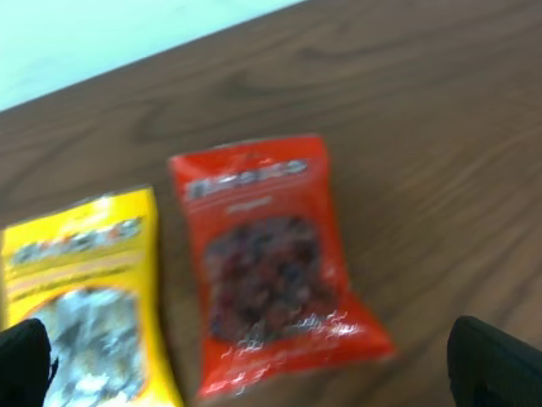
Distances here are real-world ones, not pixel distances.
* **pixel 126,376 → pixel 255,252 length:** 10.4 cm
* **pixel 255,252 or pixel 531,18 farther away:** Pixel 531,18
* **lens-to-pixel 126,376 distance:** 22.9 cm
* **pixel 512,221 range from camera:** 29.0 cm
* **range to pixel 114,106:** 37.1 cm
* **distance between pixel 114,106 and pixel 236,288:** 22.5 cm
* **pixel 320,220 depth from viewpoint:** 26.8 cm
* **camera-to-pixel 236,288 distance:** 24.8 cm
